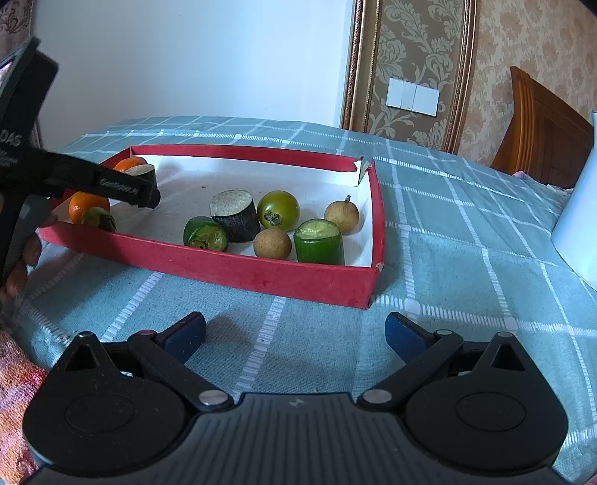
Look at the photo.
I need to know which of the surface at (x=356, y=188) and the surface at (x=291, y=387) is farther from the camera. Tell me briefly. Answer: The surface at (x=356, y=188) is the more distant one.
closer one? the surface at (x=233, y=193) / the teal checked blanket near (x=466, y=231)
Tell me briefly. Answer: The surface at (x=233, y=193).
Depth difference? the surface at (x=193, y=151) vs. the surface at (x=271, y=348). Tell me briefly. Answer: Looks like 17.0 cm.
